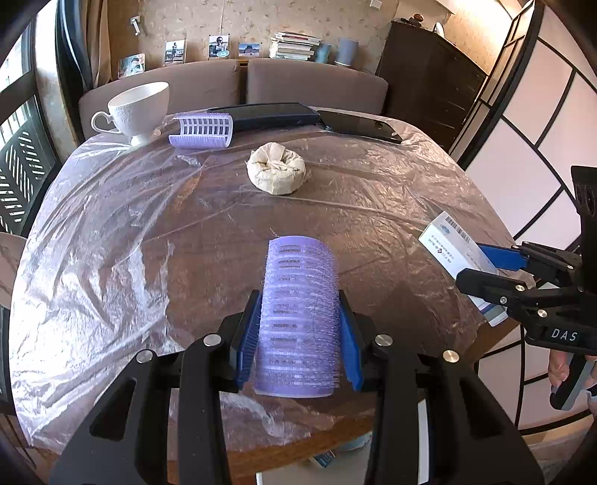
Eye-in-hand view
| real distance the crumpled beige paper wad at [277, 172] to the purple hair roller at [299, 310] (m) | 0.14 |
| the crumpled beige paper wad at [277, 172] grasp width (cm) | 6 |
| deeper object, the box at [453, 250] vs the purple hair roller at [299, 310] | box |
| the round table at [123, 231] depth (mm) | 157 |
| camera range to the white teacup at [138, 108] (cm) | 18 |
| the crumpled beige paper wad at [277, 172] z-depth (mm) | 197 |
